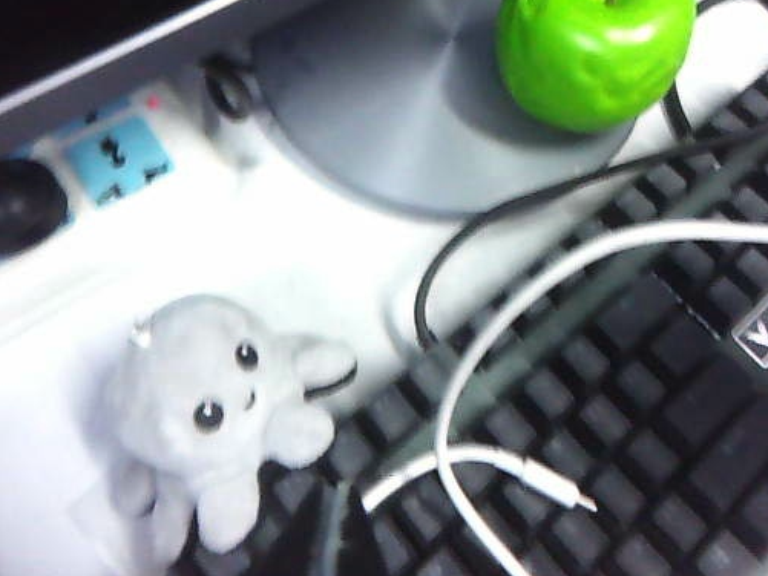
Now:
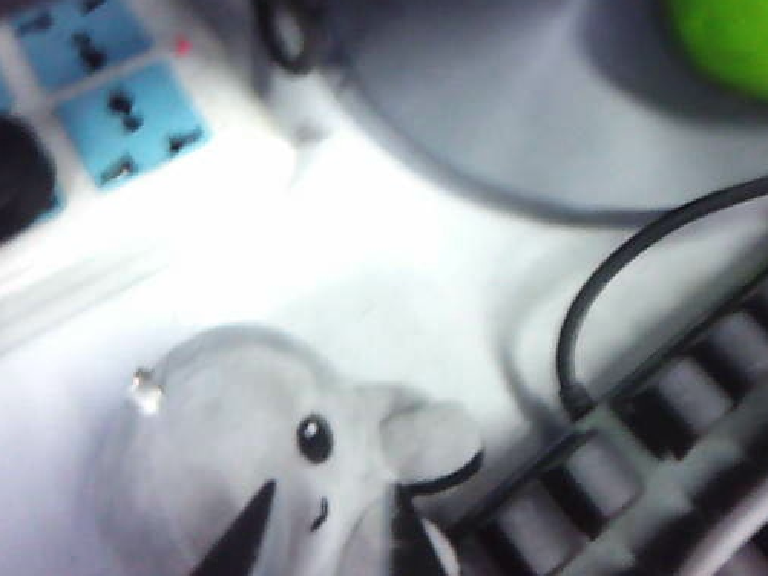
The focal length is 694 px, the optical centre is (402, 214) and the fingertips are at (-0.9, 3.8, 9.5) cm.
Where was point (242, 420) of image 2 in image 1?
[202, 345]
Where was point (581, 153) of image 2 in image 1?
[443, 170]
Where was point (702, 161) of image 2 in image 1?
[522, 174]
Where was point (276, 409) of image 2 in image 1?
[223, 338]
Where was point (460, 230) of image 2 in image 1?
[356, 228]
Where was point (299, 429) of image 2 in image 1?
[237, 350]
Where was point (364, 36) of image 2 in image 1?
[285, 90]
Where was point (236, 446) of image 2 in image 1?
[198, 360]
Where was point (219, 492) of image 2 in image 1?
[188, 386]
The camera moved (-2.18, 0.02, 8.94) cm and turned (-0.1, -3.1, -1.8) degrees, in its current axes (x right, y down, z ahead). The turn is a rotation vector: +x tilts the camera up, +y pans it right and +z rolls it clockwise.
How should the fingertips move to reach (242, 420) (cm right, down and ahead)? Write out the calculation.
Same point in image 1: (202, 345)
Lens distortion: small
With the camera's turn undone = (202, 345) rotated by (0.1, 3.1, 1.8) degrees = (238, 336)
Parallax in y = 336 − 420 = -84 px
Pixels from centre = 336 − 214 = 122 px
Depth = (focal length × move down − pixels from centre × move ahead) / parallax = (694 × 0.02 − 122 × 8.94) / (-84) = (13.88 − 1090.68) / (-84) = -1076.8 / (-84) = 12.8 cm
Right of the camera = (x − centre x) × depth / focal length = (242 − 402) × 12.8 / 694 = -3.0 cm
Down from the camera = (y − centre y) × depth / focal length = (420 − 214) × 12.8 / 694 = 3.8 cm
From the fingertips = (right, down, depth) − fingertips = (-3.0, 3.8, 12.8) − (-0.9, 3.8, 9.5) = (-2.1, 0.0, 3.3) cm
If I closed now, would that point be between the fingertips? no
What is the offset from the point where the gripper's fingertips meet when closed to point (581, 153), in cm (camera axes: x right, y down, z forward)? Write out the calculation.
Same point in image 1: (443, 170)
Lens distortion: small
With the camera's turn undone = (443, 170) rotated by (0.1, 3.1, 1.8) degrees = (482, 170)
Parallax in x = 482 − 581 = -99 px
Pixels from centre = 482 − 402 = 80 px
Depth = (focal length × move right − pixels from centre × move ahead) / parallax = (694 × (-2.18) − 80 × 8.94) / (-99) = (-1512.92 − 715.2) / (-99) = -2228.12 / (-99) = 22.5 cm
Right of the camera = (x − centre x) × depth / focal length = (581 − 402) × 22.5 / 694 = 5.8 cm
Down from the camera = (y − centre y) × depth / focal length = (153 − 214) × 22.5 / 694 = -2.0 cm
From the fingertips = (right, down, depth) − fingertips = (5.8, -2.0, 22.5) − (-0.9, 3.8, 9.5) = (6.7, -5.8, 13.0) cm
If I closed now, would that point be between the fingertips? no
